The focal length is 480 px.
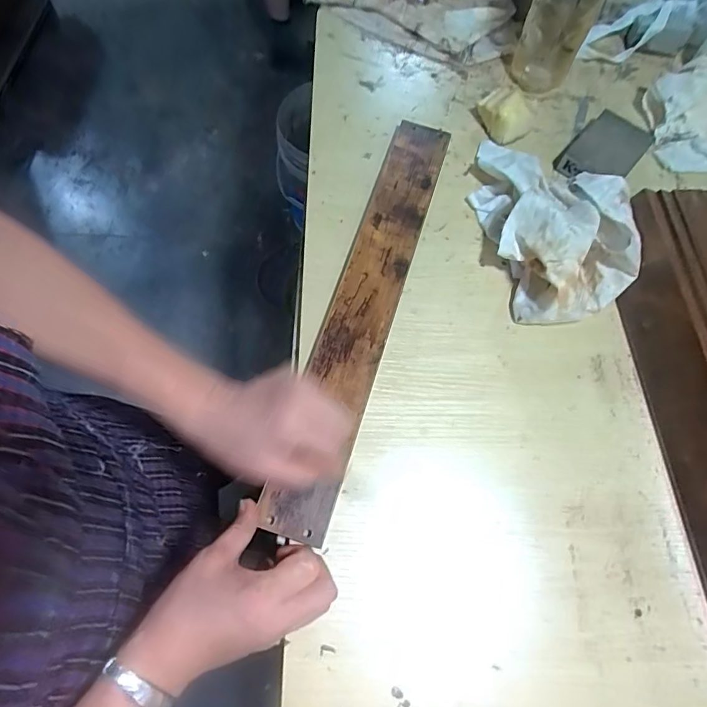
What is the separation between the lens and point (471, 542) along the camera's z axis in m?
0.405

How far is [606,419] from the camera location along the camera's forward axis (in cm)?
45.0

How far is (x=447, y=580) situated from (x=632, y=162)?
1.631 ft

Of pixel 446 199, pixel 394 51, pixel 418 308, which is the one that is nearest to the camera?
pixel 418 308

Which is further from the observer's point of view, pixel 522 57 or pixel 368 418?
pixel 522 57

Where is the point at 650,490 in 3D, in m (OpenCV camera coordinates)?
(0.266, 0.123, 0.427)

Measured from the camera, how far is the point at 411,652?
1.216 ft

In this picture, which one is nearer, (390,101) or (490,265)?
(490,265)

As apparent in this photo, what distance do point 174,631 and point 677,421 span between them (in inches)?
17.52

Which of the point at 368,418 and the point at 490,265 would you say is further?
the point at 490,265

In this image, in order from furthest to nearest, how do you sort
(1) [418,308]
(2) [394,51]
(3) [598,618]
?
(2) [394,51]
(1) [418,308]
(3) [598,618]

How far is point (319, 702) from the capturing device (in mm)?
354

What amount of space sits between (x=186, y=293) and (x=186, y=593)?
1.254 m

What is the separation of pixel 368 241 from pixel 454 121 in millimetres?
216

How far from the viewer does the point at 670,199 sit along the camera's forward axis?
18.83 inches

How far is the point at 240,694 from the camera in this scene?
3.638 feet

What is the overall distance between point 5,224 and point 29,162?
169.8cm

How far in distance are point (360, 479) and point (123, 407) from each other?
1.229ft

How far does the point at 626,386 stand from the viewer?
1.531 ft

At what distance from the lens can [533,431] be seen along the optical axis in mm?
440

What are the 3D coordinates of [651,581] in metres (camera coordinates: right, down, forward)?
(0.250, 0.192, 0.401)

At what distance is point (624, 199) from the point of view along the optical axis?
47.7 centimetres

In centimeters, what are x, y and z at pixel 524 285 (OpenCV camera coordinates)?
(17.3, -6.9, 48.3)
